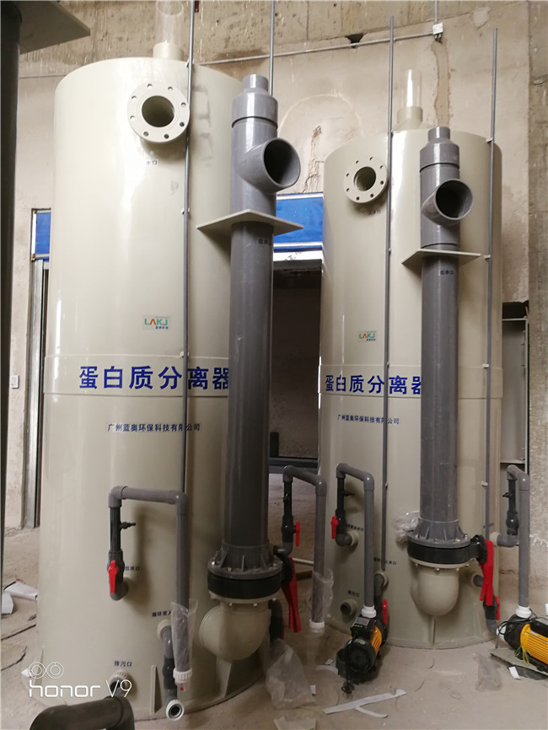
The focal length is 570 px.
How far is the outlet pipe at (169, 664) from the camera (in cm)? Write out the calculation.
Endpoints: (165, 623), (170, 701)
Physical size ~ 33.9 cm
Size in pixels = sqrt((170 - 165)**2 + (701 - 623)**2) = 78 px
Depth = focal length * physical size / size in pixels = 570 * 33.9 / 78 = 247.7 cm
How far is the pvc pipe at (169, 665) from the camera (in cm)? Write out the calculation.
Endpoints: (165, 625), (170, 701)
Physical size ~ 33.3 cm
Size in pixels = sqrt((170 - 165)**2 + (701 - 625)**2) = 76 px
Depth = focal length * physical size / size in pixels = 570 * 33.3 / 76 = 249.8 cm
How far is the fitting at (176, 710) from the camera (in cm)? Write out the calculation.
Endpoints: (174, 699), (174, 721)
Physical size ~ 9.4 cm
Size in pixels = 721 - 699 = 22 px
Depth = focal length * physical size / size in pixels = 570 * 9.4 / 22 = 243.5 cm
